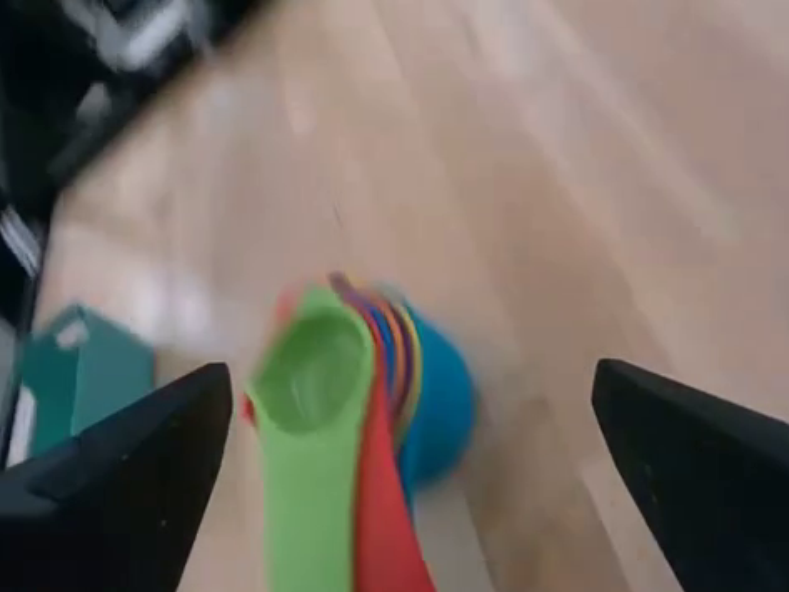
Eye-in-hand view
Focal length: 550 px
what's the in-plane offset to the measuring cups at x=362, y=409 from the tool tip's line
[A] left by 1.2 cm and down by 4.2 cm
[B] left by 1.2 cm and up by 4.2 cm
A
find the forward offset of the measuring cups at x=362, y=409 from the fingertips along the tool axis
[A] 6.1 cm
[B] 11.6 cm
A
